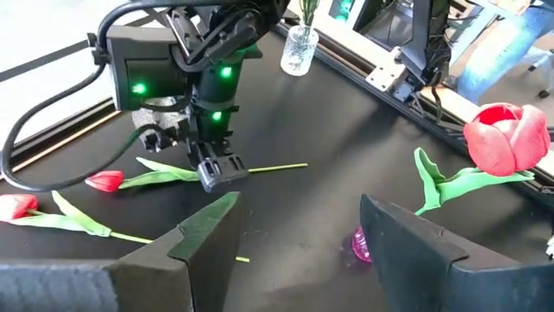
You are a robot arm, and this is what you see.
> Relative to the pink vase seen at x=357, y=247, is the gripper on the right or the left in this photo?
Left
> To get to the green leaf seen at x=95, y=229, must the red tulip seen at x=506, y=135 move right or left in the picture?
Left
> Which way, left or right, should the pink vase seen at x=357, y=247 be dragged across the image to reach the stem seen at x=114, y=234?
Left
> With the red tulip seen at x=506, y=135 as the destination, does the pink vase seen at x=357, y=247 travel closer to the camera or farther from the camera?
Closer
